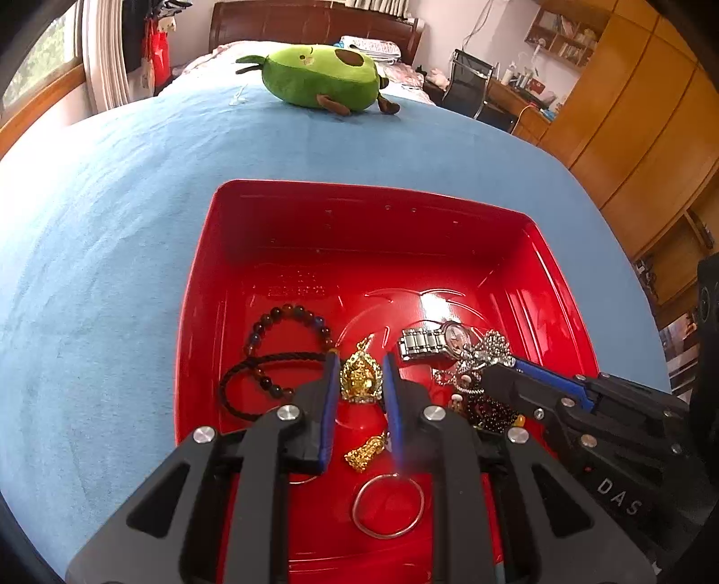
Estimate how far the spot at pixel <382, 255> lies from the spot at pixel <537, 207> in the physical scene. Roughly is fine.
approx. 32cm

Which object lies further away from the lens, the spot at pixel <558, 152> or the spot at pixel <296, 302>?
the spot at pixel <558, 152>

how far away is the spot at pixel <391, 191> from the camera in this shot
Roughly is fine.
approx. 18cm

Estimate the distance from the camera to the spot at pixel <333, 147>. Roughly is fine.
approx. 30cm

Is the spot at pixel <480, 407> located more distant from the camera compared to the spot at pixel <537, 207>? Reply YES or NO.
NO

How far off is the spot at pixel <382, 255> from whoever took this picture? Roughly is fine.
approx. 23cm

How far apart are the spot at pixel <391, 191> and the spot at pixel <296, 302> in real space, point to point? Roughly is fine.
approx. 10cm

